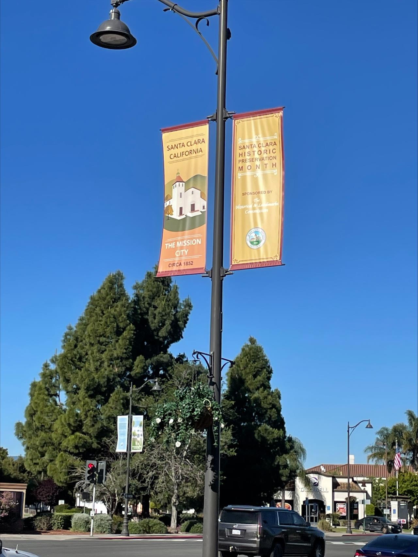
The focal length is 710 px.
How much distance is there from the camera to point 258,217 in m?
9.44

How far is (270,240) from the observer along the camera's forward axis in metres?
9.37

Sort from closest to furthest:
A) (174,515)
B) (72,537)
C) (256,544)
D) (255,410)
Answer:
(256,544), (72,537), (174,515), (255,410)

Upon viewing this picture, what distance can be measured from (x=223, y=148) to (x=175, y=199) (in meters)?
1.03

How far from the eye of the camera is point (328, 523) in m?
59.9

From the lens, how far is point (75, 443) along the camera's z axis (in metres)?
52.4

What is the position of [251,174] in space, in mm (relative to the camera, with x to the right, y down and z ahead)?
(582, -1403, 9617)

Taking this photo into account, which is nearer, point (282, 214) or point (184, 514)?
point (282, 214)

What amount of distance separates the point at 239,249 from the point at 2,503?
125ft

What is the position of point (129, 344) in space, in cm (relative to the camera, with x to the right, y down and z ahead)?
(-635, 522, 5647)

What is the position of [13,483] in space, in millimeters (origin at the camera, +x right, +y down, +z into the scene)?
(-13546, 14168, 49188)

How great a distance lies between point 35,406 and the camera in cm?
5634

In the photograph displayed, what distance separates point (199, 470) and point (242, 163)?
41.5 metres

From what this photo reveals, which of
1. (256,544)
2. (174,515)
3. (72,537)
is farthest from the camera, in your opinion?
(174,515)

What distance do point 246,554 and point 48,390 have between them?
39.2 metres

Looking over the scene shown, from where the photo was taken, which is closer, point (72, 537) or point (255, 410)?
point (72, 537)

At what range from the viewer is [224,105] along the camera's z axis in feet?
31.7

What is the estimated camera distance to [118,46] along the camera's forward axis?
33.6 ft

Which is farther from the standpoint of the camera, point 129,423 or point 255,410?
point 255,410

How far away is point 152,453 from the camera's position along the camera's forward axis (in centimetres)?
5050

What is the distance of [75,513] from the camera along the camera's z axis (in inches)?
1826

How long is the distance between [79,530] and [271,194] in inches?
1555

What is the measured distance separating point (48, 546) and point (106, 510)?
24.0m
